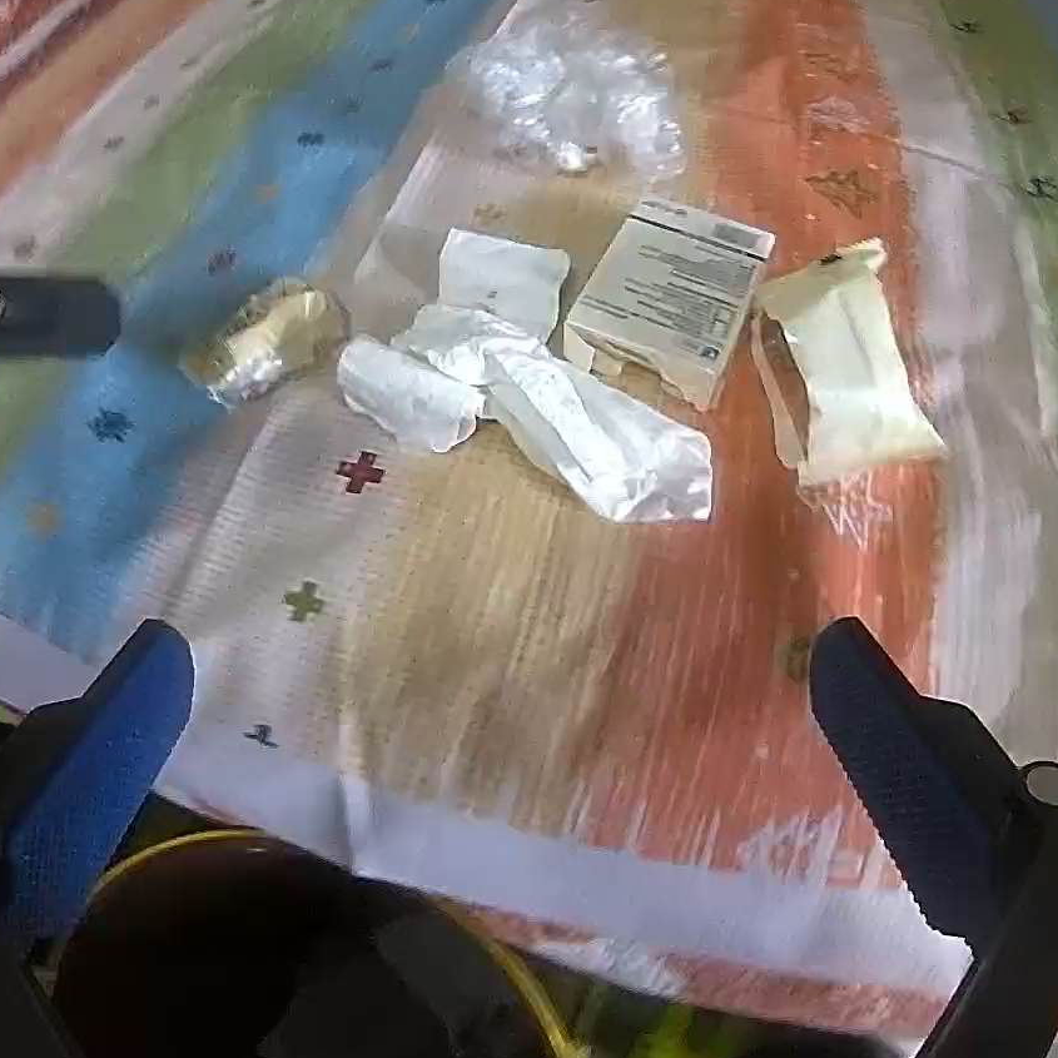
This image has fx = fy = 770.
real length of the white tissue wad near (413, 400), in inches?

2.5

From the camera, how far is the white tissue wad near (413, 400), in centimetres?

30.4

